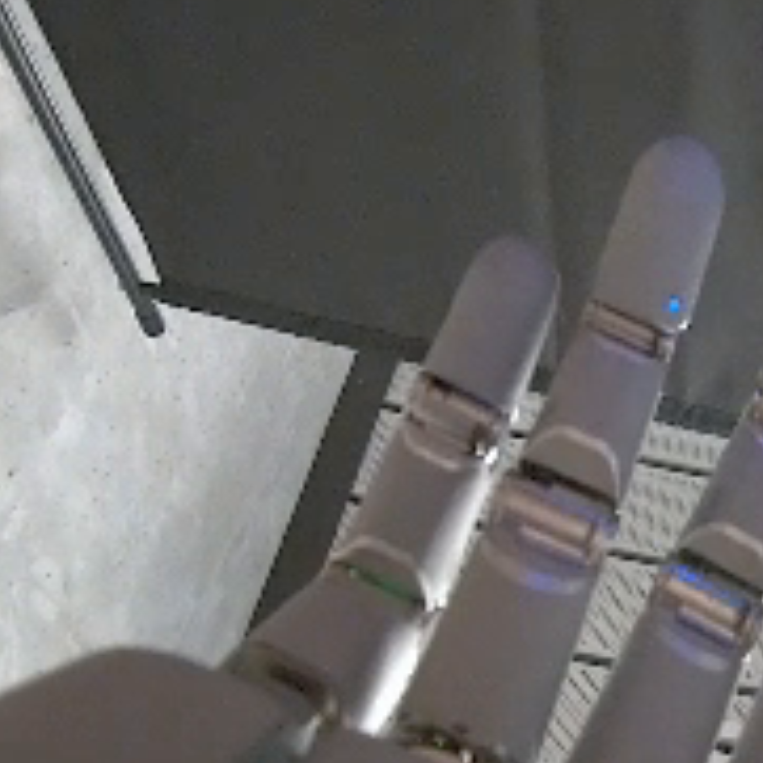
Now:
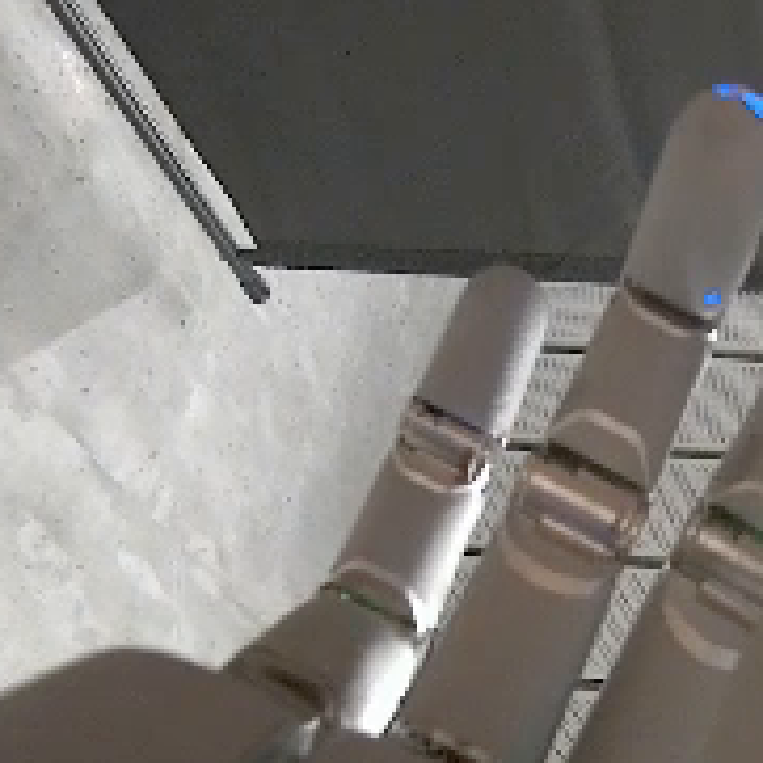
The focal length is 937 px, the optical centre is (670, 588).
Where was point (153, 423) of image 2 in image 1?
[18, 441]
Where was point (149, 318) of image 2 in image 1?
[33, 334]
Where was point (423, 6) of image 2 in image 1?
[378, 111]
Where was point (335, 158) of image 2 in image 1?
[262, 221]
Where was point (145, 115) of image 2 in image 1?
[69, 141]
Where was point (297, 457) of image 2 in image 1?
[162, 490]
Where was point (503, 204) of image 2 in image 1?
[424, 296]
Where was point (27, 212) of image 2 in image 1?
out of view
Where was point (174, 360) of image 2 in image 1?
[52, 380]
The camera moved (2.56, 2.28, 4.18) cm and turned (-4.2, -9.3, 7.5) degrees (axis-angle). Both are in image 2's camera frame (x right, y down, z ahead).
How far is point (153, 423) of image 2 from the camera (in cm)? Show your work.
In image 1: (18, 441)
Lens distortion: small, but non-square pixels can throw off triangulation
Estimated depth: about 89.4 cm
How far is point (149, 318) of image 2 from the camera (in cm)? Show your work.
In image 1: (33, 334)
Lens distortion: small, but non-square pixels can throw off triangulation
Estimated depth: about 87.9 cm
